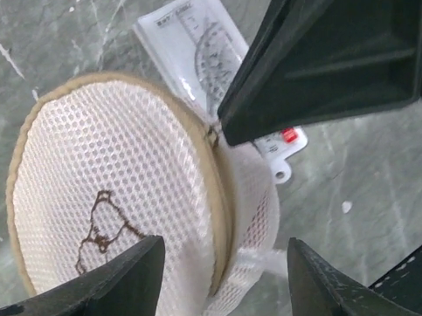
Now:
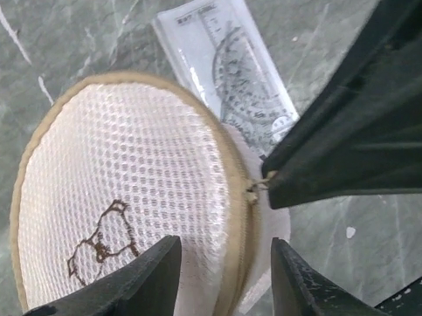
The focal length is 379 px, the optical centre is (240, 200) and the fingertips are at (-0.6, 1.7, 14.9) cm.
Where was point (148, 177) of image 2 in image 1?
[127, 166]
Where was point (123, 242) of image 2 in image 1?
[118, 225]
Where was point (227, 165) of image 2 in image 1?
[192, 135]
